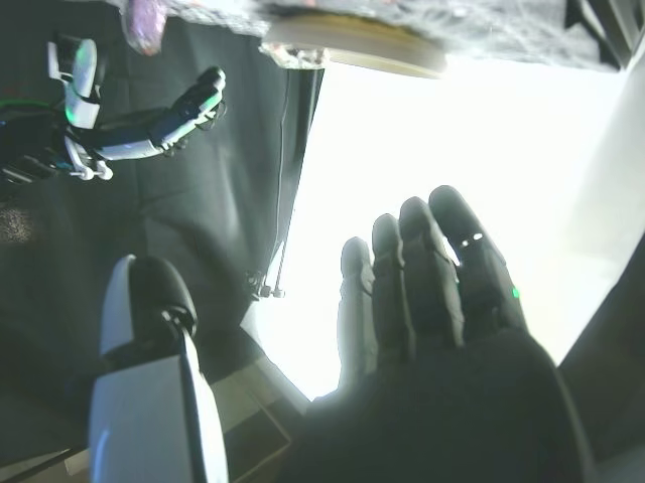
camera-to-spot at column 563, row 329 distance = 36.3 centimetres
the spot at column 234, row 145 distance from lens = 77.8 centimetres
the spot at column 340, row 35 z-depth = 26.2 centimetres
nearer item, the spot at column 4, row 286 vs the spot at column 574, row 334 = the spot at column 574, row 334
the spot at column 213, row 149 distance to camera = 75.4 centimetres
